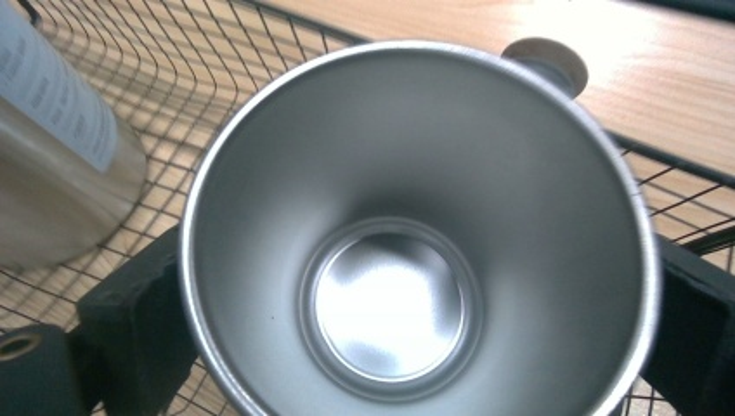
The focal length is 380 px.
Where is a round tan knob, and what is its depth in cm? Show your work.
Location: (546, 59)
Edge pixels: (517, 41), (587, 82)
Size in the image = √((587 − 517)² + (82 − 41)²) = 81 px
Physical size ≈ 4.7 cm
Distance = focal length × physical size / size in the image = 380 × 4.7 / 81 = 22.0 cm
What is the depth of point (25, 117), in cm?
12.6
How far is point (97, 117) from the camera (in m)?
0.16
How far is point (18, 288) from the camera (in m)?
0.17
